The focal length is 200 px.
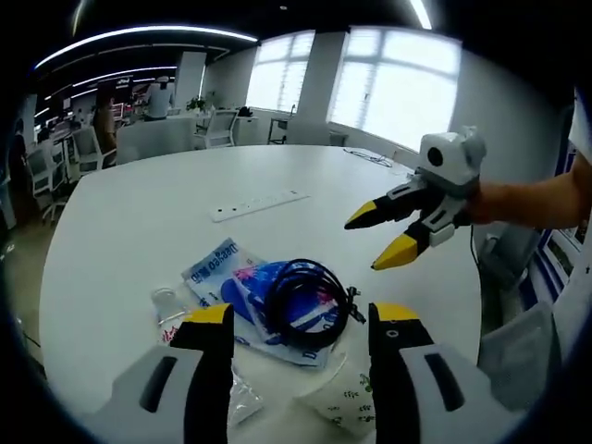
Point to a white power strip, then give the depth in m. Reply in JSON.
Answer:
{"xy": [257, 204], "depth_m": 0.469}

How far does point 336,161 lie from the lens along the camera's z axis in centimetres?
106.7

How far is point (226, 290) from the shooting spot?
0.234m

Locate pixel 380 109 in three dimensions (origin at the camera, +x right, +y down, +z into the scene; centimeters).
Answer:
(105.9, -148.3, 215.5)

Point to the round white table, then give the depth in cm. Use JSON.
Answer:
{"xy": [139, 222], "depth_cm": 30.9}

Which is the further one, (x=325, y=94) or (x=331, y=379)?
(x=325, y=94)

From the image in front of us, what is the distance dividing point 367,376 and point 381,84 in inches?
114.35

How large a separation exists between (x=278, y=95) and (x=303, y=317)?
13.178 ft

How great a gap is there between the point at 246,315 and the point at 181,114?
4.045m

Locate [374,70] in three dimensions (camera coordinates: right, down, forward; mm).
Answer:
(1009, -2080, 1980)

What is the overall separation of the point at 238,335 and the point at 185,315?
69mm

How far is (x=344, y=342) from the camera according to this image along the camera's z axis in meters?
0.214

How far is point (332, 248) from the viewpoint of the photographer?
0.381 m

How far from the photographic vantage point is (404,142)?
82.43 inches

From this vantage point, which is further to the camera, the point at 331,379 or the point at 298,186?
the point at 298,186

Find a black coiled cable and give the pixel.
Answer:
[305, 300]

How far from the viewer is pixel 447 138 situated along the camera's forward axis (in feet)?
0.514

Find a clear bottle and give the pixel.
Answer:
(168, 304)

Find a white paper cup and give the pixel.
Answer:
(345, 400)

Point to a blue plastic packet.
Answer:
(230, 277)

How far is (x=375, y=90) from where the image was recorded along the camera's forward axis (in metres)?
2.096

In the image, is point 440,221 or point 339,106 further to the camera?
point 339,106

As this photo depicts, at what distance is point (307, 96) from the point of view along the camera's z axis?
109.66 inches
